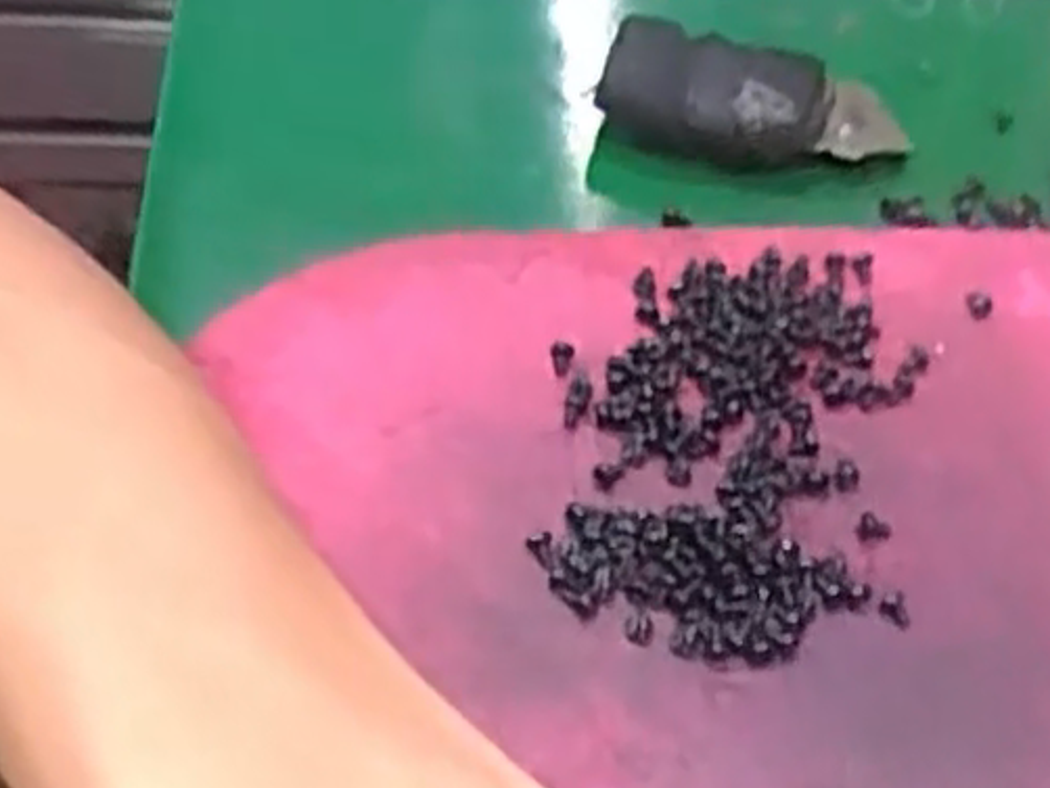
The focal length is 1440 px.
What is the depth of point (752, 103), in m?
0.33
